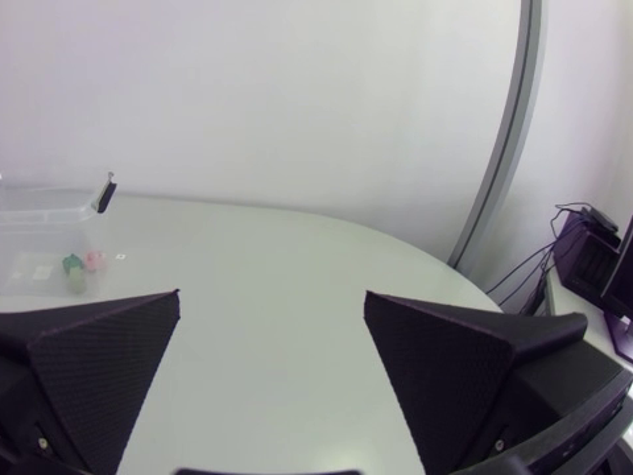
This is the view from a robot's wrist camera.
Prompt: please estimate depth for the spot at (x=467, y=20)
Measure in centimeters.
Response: 59.2 cm

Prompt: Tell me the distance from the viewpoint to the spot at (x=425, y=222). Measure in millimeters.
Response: 921 mm

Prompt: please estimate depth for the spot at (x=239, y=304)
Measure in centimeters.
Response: 47.6 cm

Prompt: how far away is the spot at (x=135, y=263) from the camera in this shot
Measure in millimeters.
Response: 490 mm

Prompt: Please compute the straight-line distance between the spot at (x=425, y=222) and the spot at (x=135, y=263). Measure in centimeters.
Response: 81.8 cm

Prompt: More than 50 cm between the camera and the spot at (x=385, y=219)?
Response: yes

